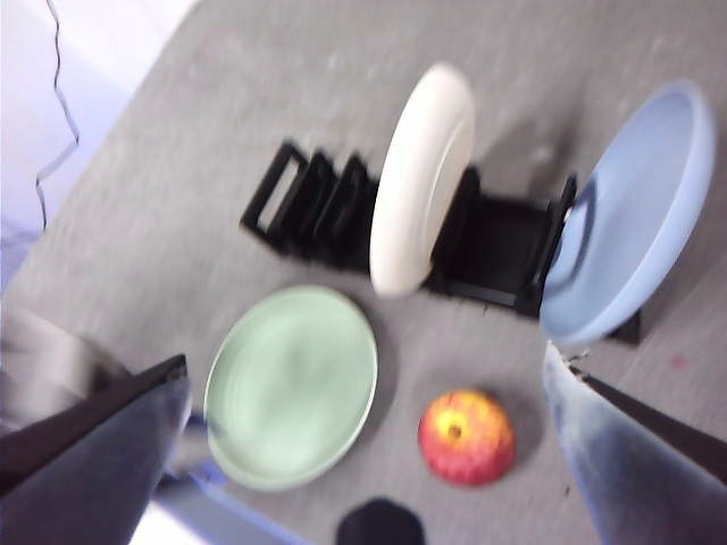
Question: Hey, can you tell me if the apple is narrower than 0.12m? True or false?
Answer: True.

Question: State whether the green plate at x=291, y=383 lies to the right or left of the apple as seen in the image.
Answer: left

